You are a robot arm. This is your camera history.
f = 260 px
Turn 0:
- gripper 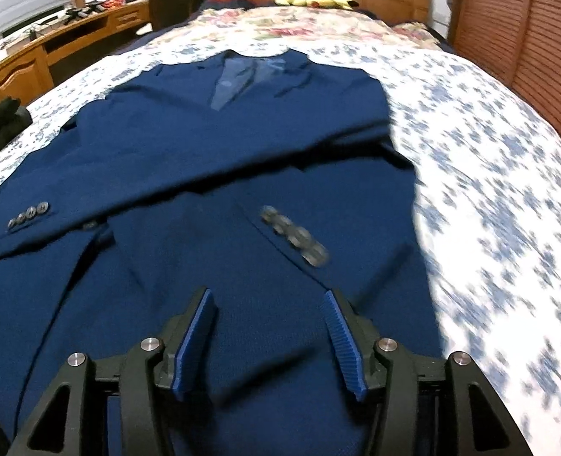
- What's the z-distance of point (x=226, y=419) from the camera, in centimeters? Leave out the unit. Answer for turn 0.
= 9.3
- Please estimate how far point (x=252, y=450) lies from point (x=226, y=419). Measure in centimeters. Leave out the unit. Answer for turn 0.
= 1.9
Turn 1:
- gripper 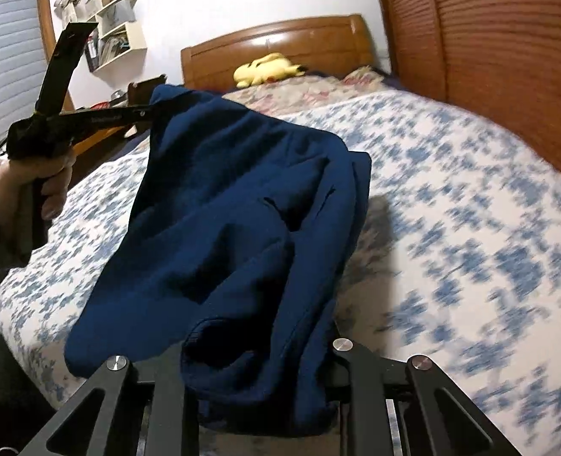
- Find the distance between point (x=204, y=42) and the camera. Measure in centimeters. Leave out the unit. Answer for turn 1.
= 159.0
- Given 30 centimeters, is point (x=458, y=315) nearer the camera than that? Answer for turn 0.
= Yes
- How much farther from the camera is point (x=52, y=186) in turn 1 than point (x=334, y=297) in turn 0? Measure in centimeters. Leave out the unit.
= 5.0
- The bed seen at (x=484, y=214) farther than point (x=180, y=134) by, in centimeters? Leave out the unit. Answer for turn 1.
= 3.8
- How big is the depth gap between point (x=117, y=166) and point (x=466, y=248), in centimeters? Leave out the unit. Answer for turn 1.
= 65.1
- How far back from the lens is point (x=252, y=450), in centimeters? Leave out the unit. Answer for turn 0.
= 8.2
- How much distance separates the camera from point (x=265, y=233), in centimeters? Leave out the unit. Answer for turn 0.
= 16.0
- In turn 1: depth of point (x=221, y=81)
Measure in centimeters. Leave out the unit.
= 168.4
